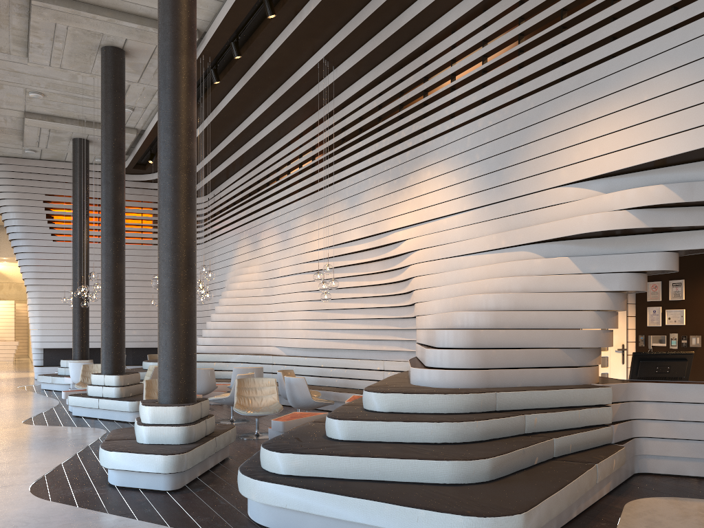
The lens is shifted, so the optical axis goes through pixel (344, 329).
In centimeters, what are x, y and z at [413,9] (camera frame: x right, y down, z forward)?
(87, -406, 769)

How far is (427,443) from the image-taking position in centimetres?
466

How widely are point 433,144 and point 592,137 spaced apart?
2.55 metres

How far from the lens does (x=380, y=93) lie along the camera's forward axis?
926 centimetres

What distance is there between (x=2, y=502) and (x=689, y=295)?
8082mm

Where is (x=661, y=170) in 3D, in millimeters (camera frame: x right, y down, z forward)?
(2816, -1411, 5389)

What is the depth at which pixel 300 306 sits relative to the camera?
1170 centimetres

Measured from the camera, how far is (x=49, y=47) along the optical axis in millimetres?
9805

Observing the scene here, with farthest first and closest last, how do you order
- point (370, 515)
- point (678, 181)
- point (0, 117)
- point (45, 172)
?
point (45, 172) → point (0, 117) → point (678, 181) → point (370, 515)

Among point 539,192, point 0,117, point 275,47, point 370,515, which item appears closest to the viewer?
point 370,515

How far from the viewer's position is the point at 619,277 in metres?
5.76

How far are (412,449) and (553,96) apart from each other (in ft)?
13.2

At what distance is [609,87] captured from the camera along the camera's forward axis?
5578 mm

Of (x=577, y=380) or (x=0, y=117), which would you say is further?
(x=0, y=117)

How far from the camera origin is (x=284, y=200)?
1229 cm

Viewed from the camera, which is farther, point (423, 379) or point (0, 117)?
point (0, 117)

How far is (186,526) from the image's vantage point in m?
4.44

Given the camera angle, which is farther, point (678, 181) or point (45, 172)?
point (45, 172)

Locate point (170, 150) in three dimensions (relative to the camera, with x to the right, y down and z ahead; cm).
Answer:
(-169, -174, 590)

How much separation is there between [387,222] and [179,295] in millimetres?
3937

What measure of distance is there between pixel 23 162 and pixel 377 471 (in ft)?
53.6

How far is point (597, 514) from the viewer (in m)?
4.72

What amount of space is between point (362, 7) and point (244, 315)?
7046 millimetres
